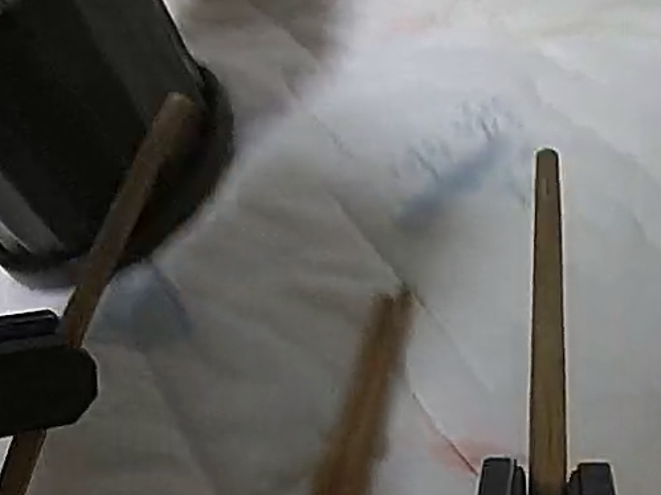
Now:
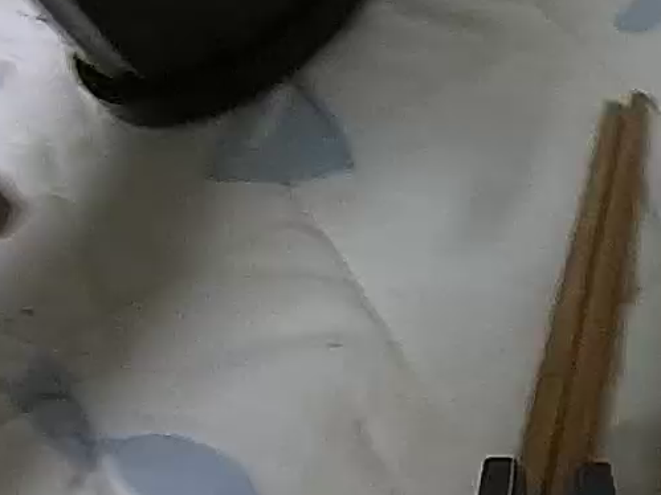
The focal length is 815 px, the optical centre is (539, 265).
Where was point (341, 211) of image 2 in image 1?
[180, 372]
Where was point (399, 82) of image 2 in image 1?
[230, 270]
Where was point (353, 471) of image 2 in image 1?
out of view
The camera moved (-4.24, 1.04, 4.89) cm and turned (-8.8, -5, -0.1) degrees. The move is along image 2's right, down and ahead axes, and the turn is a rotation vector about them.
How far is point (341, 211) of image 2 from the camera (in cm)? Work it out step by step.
Same point in image 1: (180, 372)
Lens distortion: too large to triangulate
Depth by eye ≈ 19.7 cm
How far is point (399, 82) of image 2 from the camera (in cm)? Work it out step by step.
Same point in image 1: (230, 270)
Lens distortion: too large to triangulate
Depth by eye ≈ 21.3 cm
